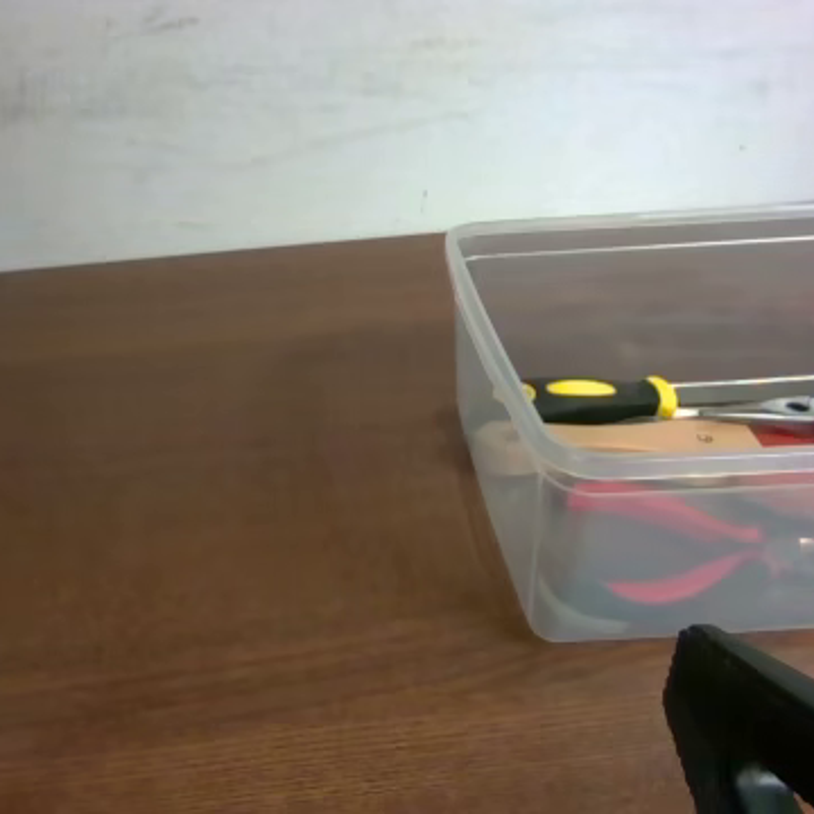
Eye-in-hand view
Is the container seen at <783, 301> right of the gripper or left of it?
right
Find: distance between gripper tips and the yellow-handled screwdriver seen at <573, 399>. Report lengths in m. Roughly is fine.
0.30
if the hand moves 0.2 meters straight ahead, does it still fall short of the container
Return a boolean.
True
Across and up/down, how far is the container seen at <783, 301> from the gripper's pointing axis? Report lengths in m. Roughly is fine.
0.24 right, then 0.05 down
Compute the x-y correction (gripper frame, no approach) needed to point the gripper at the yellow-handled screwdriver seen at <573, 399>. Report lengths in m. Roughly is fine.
0.12 right, then 0.08 down
